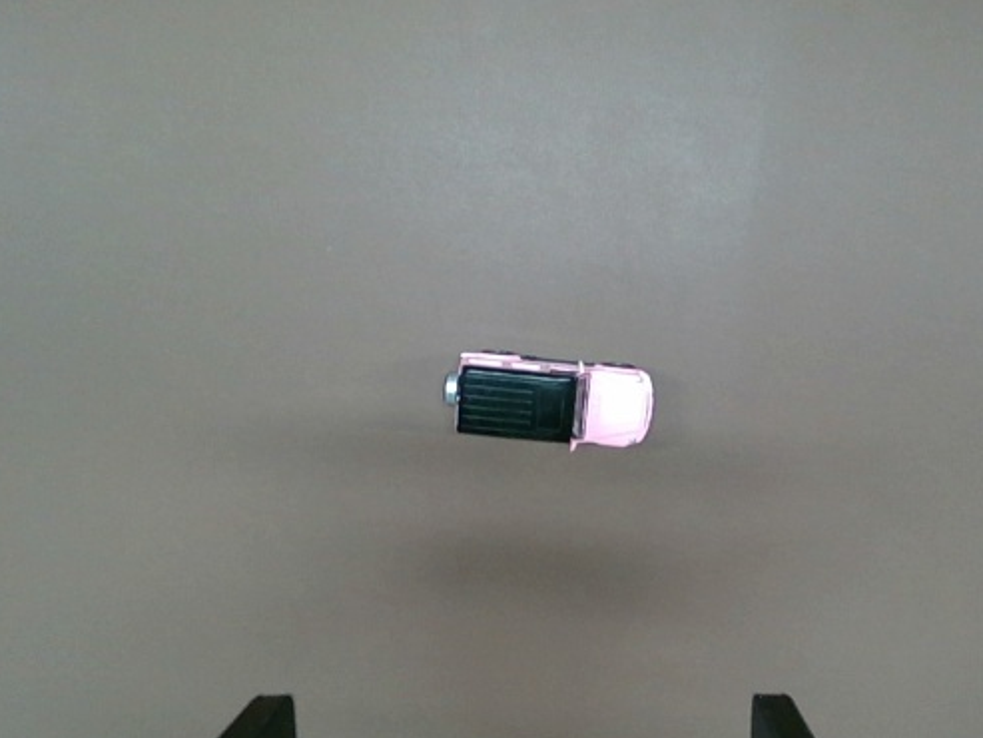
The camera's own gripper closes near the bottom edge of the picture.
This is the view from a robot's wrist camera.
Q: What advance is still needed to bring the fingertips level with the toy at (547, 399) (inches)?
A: 12.5 in from the fingertips.
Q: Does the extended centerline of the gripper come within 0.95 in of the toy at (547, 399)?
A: no
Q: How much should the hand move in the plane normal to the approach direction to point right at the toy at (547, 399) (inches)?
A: It's 0.3 in left and 1.8 in up.
